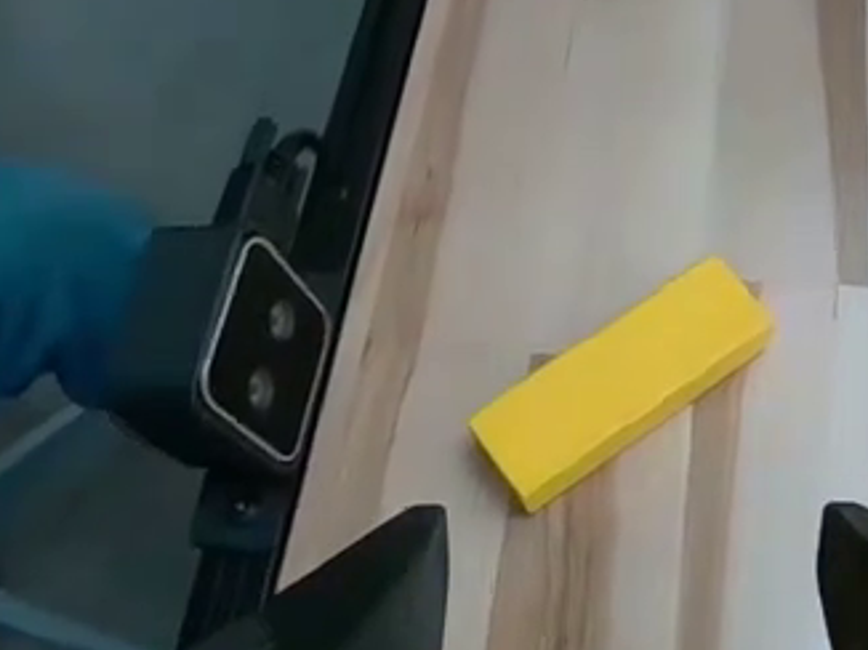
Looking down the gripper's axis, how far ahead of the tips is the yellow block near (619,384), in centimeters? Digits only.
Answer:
9.9
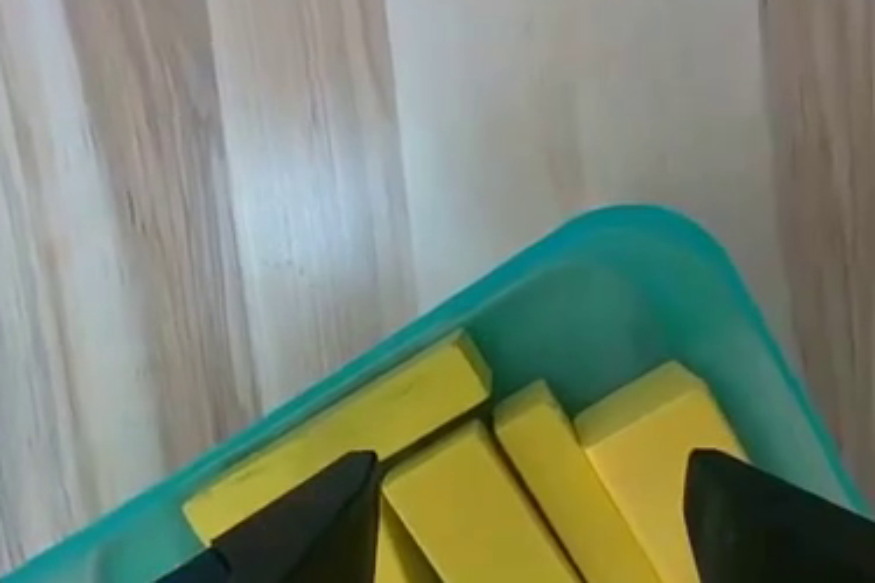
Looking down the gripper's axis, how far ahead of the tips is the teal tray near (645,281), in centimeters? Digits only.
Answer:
8.6
